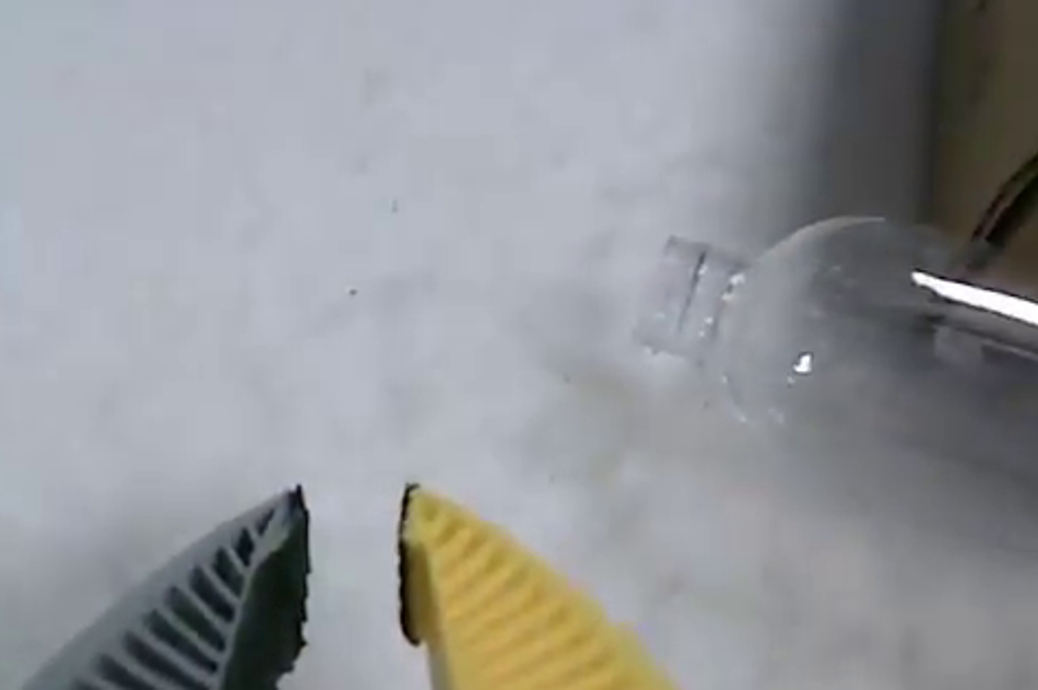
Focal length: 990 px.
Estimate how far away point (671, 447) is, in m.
0.17
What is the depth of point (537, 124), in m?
0.21
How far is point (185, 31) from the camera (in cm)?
23.1
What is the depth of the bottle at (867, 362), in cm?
17.6
